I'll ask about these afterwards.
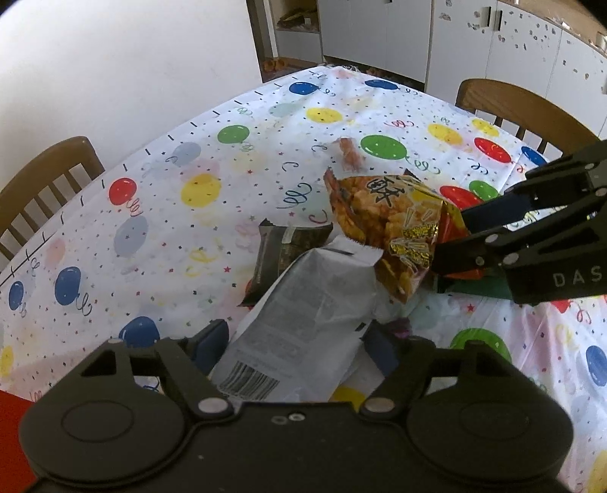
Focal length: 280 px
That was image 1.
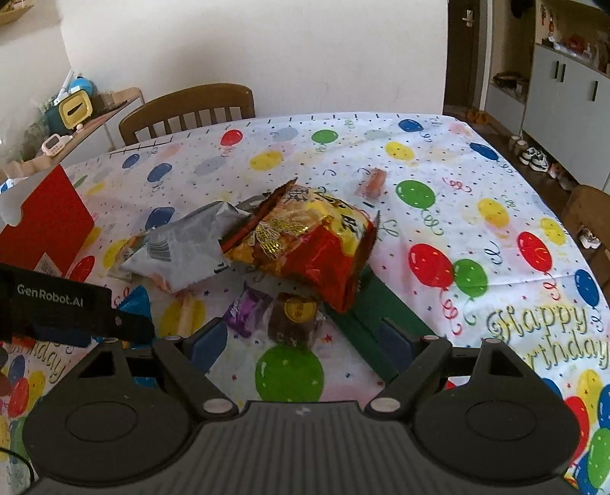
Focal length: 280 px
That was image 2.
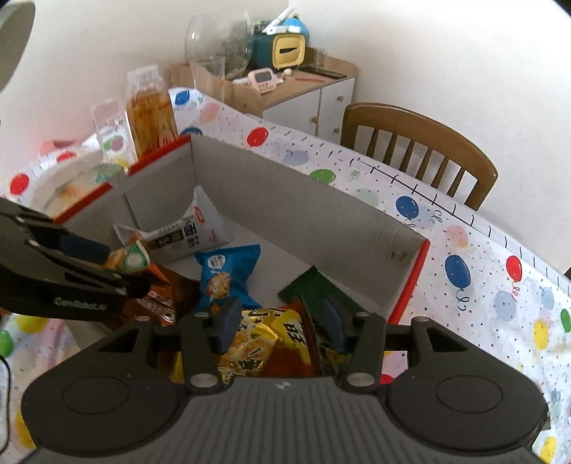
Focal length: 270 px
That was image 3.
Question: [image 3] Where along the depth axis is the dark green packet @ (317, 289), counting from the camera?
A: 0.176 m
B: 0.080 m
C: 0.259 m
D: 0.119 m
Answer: C: 0.259 m

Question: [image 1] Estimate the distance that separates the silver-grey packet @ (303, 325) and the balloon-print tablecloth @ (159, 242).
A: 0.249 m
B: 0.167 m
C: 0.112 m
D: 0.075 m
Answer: B: 0.167 m

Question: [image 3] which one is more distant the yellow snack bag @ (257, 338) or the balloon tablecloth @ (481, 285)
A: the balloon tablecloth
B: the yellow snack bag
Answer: A: the balloon tablecloth

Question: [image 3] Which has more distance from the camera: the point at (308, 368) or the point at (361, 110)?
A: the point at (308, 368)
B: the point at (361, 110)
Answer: B: the point at (361, 110)

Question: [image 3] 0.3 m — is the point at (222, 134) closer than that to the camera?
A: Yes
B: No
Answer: B: No

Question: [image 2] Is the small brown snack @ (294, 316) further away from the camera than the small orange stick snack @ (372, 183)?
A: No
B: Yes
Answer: A: No

